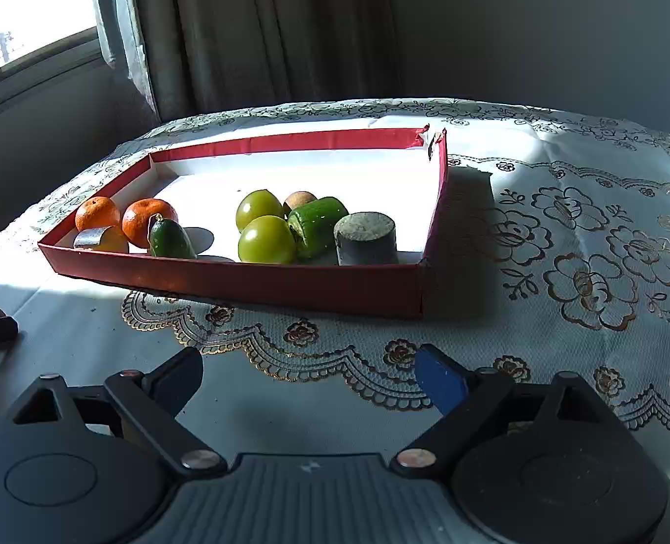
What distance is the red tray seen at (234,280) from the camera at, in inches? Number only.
7.5

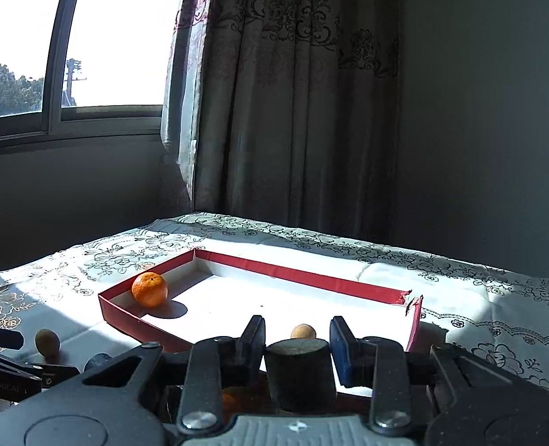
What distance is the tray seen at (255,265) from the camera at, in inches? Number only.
17.5

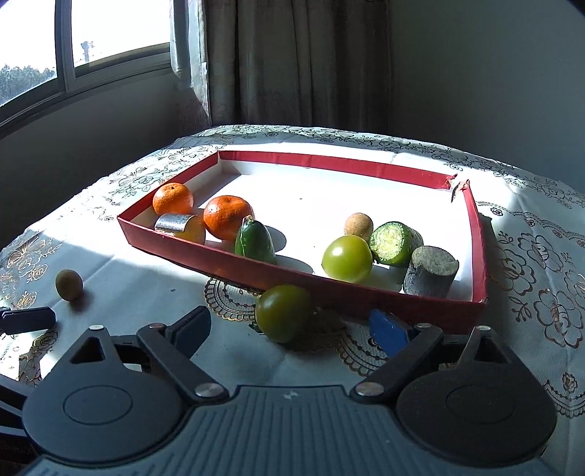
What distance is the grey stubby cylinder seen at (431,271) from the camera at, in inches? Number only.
6.0

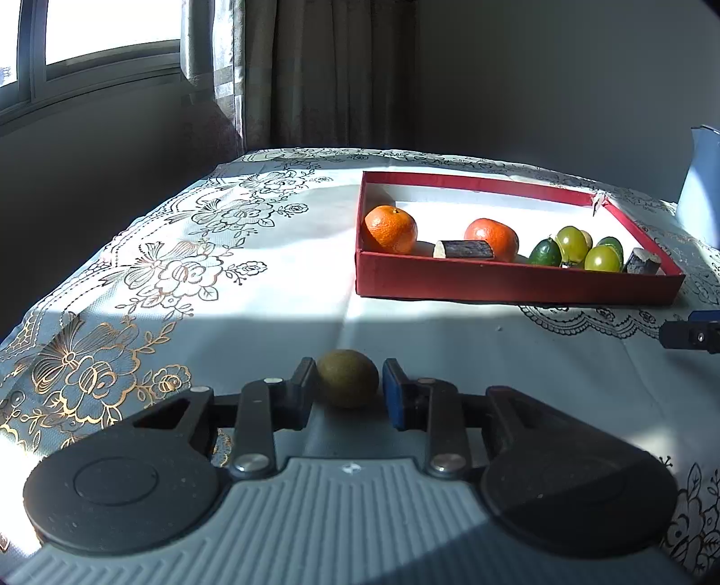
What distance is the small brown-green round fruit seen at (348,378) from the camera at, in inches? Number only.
5.6

